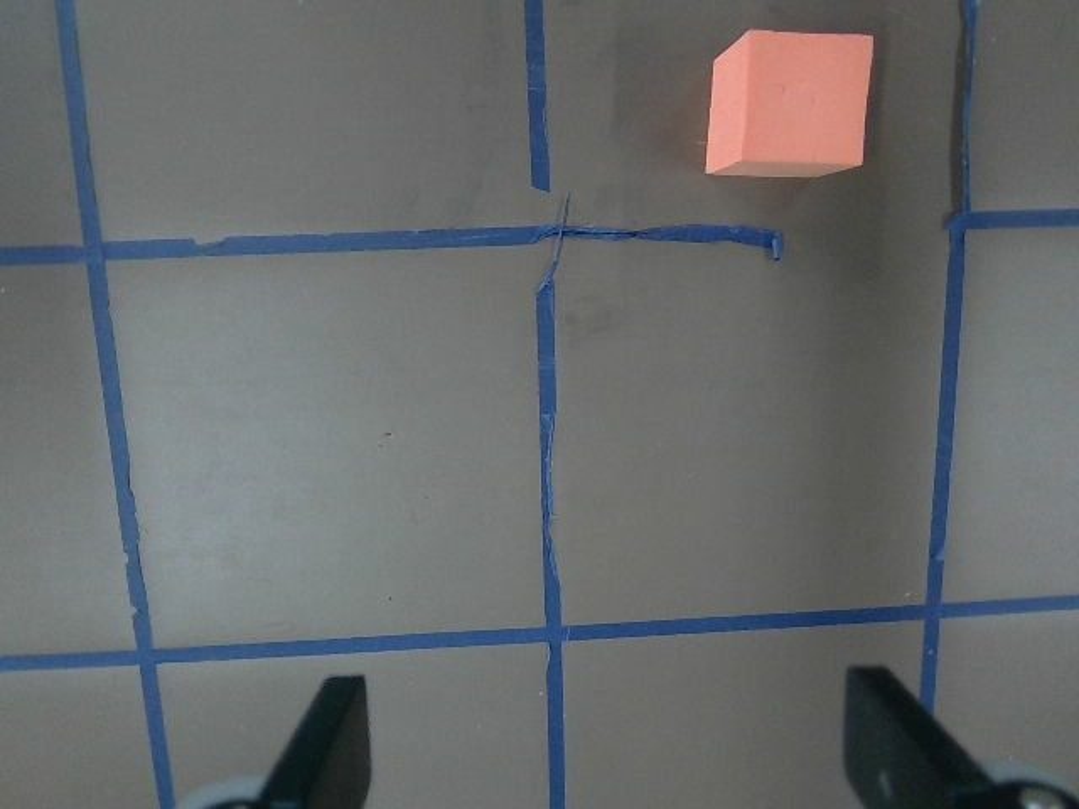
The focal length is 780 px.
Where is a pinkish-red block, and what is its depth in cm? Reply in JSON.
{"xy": [788, 91], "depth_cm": 37.0}
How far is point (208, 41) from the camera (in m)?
0.408
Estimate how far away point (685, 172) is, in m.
0.433
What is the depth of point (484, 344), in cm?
44.4
